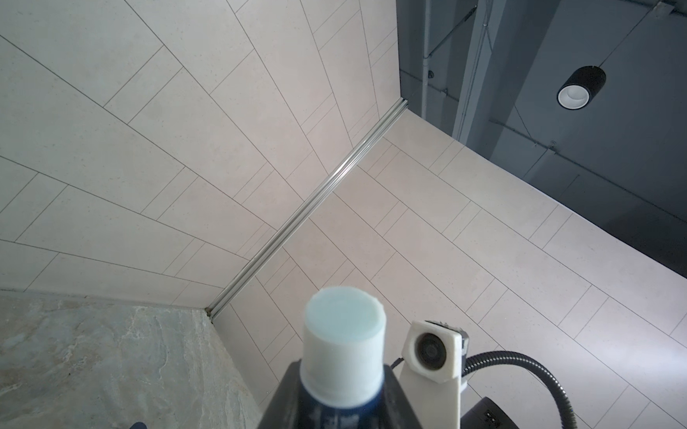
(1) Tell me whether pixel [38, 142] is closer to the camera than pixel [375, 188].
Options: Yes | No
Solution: Yes
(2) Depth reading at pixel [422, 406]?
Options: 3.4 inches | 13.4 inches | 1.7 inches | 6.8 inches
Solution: 6.8 inches
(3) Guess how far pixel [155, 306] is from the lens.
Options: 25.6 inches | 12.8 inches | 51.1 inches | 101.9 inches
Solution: 25.6 inches
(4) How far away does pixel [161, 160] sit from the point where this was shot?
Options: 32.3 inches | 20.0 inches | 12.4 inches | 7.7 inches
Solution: 20.0 inches
